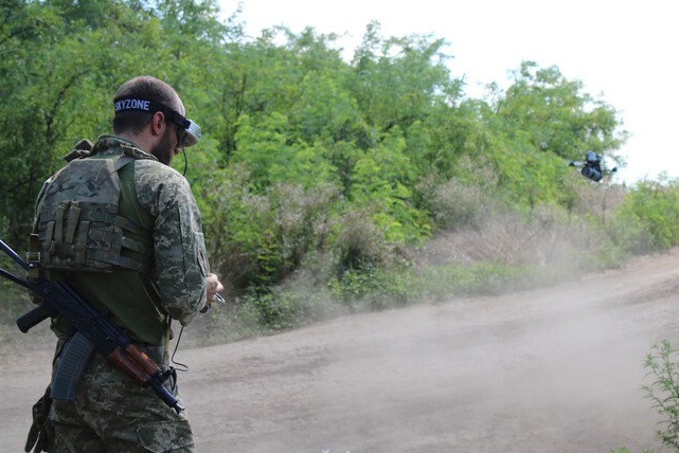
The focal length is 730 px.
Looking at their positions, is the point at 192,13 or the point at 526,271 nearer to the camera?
the point at 526,271

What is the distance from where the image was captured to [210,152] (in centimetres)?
1139

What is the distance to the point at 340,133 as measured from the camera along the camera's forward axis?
606 inches

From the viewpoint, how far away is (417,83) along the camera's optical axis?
17.1m

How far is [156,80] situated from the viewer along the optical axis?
3.13 meters

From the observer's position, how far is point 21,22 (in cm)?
1043

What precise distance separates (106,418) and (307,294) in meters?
7.46

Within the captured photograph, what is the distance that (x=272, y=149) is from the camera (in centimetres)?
1273

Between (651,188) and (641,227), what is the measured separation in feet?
7.38

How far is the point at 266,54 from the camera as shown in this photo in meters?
15.4

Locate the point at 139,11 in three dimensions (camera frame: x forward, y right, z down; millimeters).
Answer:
(17232, -4723, -5085)

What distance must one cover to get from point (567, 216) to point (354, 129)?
5.06 m

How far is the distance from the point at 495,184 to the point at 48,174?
939 centimetres

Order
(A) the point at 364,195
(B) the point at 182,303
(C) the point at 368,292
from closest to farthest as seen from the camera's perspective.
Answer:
(B) the point at 182,303, (C) the point at 368,292, (A) the point at 364,195

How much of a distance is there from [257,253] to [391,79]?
25.7ft

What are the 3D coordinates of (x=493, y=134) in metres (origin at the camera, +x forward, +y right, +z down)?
(18.16, 3.82, -2.28)

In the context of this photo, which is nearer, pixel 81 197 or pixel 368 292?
pixel 81 197

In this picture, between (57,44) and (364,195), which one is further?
(364,195)

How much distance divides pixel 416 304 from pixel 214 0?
12.3 metres

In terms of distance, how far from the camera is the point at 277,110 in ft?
47.9

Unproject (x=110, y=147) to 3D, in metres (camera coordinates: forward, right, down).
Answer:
(3.10, -0.97, -0.34)

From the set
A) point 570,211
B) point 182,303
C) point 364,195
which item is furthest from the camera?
point 570,211

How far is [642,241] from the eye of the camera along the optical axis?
16000 millimetres
